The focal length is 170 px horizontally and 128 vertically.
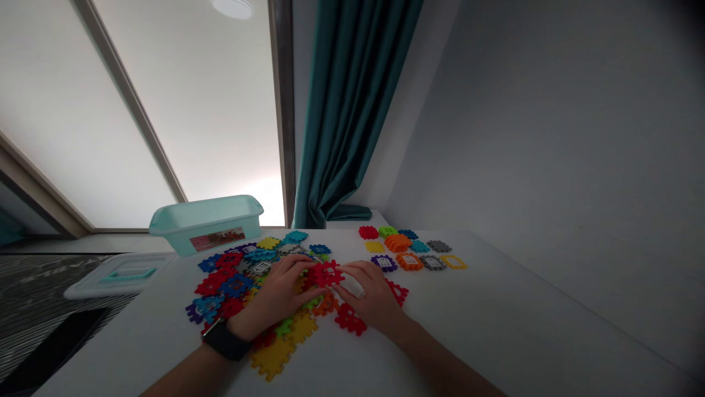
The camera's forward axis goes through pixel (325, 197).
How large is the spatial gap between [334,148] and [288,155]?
1.016 ft

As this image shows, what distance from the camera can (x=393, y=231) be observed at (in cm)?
56.5

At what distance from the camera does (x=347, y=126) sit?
82.2 centimetres

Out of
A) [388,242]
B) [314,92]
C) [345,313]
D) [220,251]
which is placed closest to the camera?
[345,313]

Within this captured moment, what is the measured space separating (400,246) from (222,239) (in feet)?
1.591

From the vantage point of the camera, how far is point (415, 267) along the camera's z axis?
0.427m

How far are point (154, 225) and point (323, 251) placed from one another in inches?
15.94

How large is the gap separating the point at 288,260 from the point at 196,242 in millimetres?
281

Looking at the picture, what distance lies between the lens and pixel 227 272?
38.2 centimetres

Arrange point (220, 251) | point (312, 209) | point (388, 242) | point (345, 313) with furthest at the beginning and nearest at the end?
point (312, 209) > point (388, 242) > point (220, 251) > point (345, 313)

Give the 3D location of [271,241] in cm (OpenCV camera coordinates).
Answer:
(-15.5, 16.6, 49.3)

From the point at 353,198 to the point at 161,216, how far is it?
0.990m

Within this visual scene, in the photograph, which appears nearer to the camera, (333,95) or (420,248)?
(420,248)

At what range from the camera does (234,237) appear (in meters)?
0.477

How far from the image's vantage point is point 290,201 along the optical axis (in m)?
1.227

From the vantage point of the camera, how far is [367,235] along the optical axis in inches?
21.63

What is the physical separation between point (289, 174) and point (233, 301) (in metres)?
0.896

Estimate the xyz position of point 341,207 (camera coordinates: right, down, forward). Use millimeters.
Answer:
(116, 94, 1240)

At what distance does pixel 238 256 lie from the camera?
426 mm

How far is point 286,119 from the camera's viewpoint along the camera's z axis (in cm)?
89.7

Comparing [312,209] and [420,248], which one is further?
[312,209]

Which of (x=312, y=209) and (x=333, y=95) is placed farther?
(x=312, y=209)

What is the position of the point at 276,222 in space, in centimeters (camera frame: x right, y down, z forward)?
(-43.5, 29.4, 151.8)
